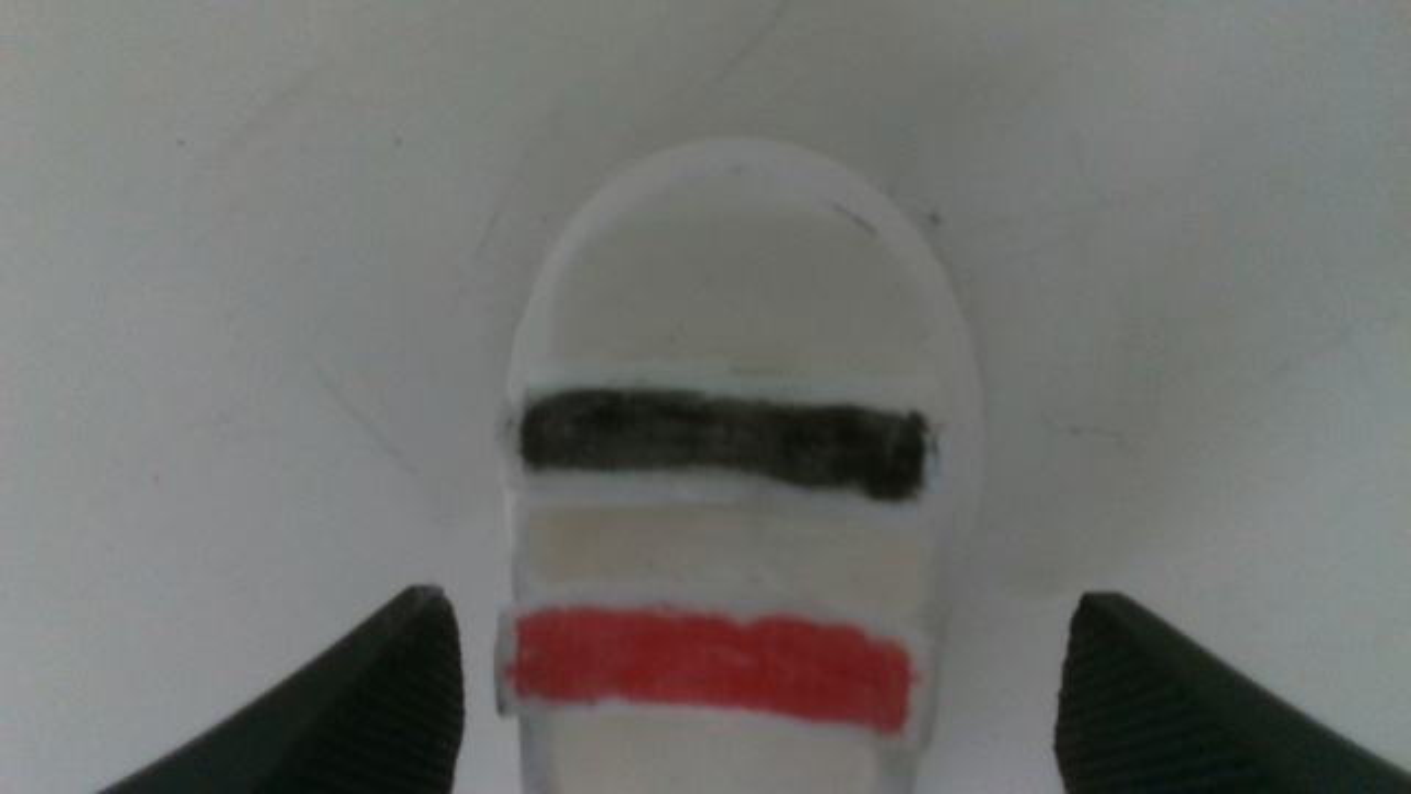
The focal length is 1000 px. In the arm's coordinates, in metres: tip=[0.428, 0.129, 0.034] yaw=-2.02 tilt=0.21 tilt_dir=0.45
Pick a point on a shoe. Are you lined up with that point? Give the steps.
Shoe: pixel (717, 519)
Spot straight below the gripper: (761, 660)
Offset right in the picture ≈ -0.004 m
Offset up in the picture ≈ 0.022 m
Picture right, in the arm's axes = (cos(yaw), sin(yaw)) = (cos(-2.02), sin(-2.02)) = (-0.434, -0.901)
Picture up, in the arm's axes = (-sin(yaw), cos(yaw)) = (0.901, -0.434)
Move = offset right × picture right + offset up × picture up = -0.004 × (-0.434, -0.901) + 0.022 × (0.901, -0.434) = (0.022, -0.006) m
Target = tip + move = (0.428, 0.129) + (0.022, -0.006) = (0.450, 0.123) m
Length of the move = √(0.022² + (-0.006)²) = 0.023 m
Lined up (within 0.02 m)? 0.023 ≥ 0.02, so no
